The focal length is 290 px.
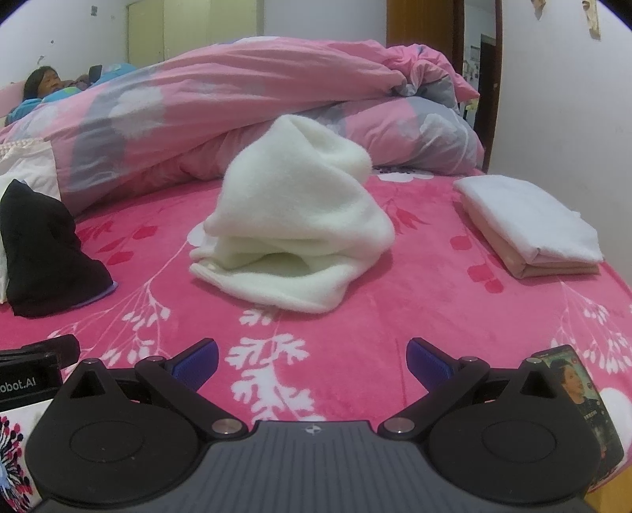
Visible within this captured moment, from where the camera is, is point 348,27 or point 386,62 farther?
point 348,27

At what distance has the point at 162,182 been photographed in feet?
2.027

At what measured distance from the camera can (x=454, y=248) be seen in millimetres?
429

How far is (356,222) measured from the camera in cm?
31.3

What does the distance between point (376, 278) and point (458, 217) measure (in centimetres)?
28.7

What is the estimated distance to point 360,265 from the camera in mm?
338

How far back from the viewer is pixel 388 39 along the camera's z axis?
176.7 centimetres

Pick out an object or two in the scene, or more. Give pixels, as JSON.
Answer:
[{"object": "phone", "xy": [581, 406]}]

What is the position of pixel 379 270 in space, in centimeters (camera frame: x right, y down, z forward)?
(8.4, -0.1, 37.6)

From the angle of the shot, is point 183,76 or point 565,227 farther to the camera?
point 183,76

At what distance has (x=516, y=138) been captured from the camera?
1.370m

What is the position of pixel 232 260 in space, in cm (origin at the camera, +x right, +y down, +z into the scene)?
(-9.7, -1.3, 33.9)

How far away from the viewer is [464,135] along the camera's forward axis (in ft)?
2.209

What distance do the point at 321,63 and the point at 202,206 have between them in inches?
15.88

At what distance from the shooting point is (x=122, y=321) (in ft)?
0.962

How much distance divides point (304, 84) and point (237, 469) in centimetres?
67.8

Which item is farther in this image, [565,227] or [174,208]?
[174,208]

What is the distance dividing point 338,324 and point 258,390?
10.7 cm
